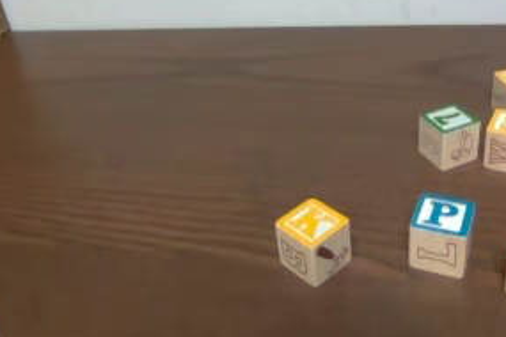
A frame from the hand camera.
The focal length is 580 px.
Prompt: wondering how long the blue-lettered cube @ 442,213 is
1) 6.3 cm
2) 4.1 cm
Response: 2)

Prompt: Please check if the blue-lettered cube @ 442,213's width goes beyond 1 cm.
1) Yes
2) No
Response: 1)

